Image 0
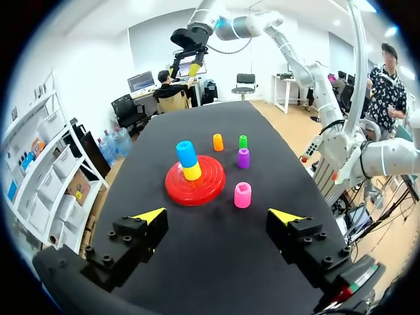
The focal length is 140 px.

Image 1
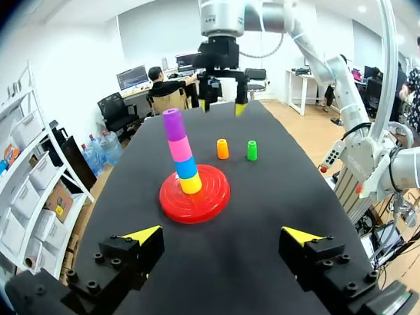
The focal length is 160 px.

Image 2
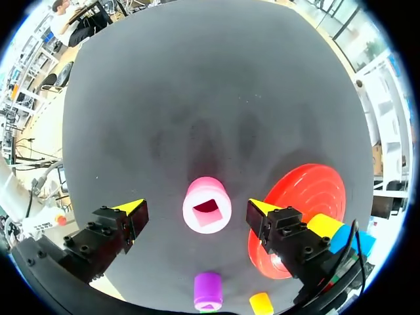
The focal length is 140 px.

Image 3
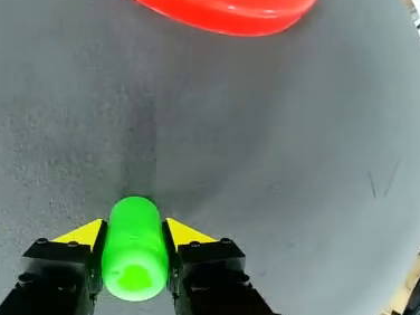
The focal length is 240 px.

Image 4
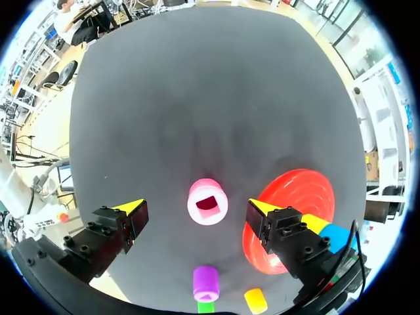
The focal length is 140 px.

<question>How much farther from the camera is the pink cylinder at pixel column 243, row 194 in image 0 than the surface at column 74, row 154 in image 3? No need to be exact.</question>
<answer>0.2m.</answer>
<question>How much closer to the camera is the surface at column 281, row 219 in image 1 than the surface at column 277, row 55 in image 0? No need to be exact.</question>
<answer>2.3m.</answer>
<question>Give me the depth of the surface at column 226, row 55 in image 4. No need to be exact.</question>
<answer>0.2m.</answer>
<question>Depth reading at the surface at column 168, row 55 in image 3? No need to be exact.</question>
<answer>0.1m.</answer>
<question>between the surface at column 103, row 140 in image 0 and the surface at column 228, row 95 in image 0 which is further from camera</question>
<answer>The surface at column 228, row 95 in image 0.</answer>
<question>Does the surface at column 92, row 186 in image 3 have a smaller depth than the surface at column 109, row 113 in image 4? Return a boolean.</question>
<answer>True</answer>
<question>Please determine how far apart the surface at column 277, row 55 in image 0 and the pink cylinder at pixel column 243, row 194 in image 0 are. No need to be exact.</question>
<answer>3.9m.</answer>
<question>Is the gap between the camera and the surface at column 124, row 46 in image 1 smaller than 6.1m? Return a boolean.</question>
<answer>True</answer>
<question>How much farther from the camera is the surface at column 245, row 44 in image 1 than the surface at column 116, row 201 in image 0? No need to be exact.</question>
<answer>2.4m.</answer>
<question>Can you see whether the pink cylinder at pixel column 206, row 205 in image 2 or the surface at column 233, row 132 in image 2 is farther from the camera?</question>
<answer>The surface at column 233, row 132 in image 2.</answer>
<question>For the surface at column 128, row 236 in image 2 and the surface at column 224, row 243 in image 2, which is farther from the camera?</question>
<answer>The surface at column 224, row 243 in image 2.</answer>
